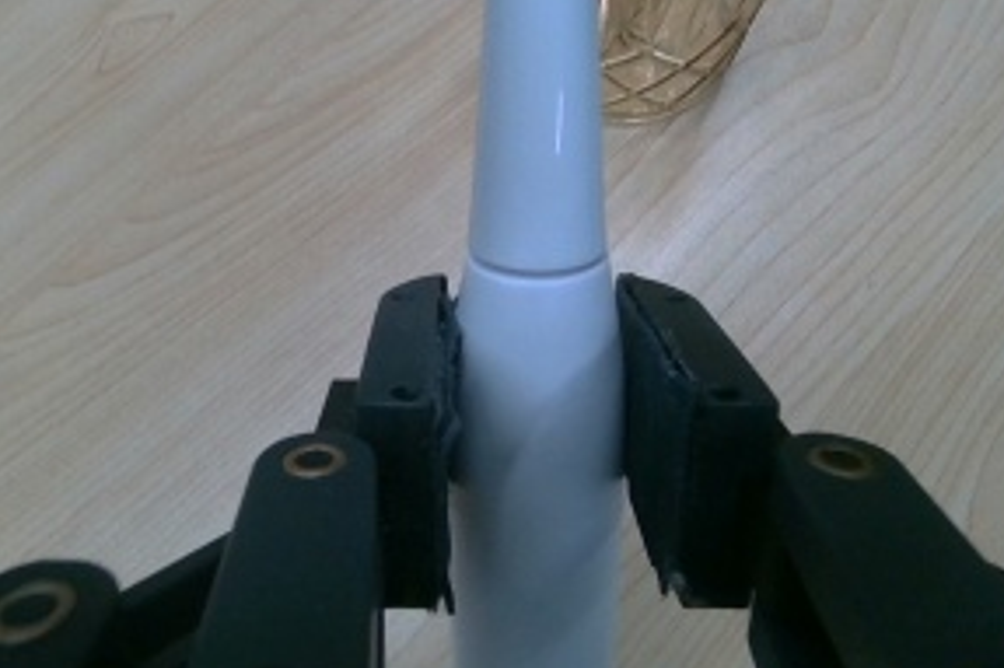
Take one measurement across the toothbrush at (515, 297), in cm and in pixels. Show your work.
True span ≈ 1.8 cm
Endpoints: (460, 297), (610, 297)
Span in pixels = 610 - 460 = 150 px
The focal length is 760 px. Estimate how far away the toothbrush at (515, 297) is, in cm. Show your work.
Distance = focal length * true span / span in pixels = 760 * 1.8 / 150 = 9.1 cm
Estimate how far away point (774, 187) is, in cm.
22.1
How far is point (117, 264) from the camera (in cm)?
23.2
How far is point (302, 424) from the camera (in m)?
0.21
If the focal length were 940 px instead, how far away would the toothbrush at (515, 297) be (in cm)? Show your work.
Distance = focal length * true span / span in pixels = 940 * 1.8 / 150 = 11.3 cm
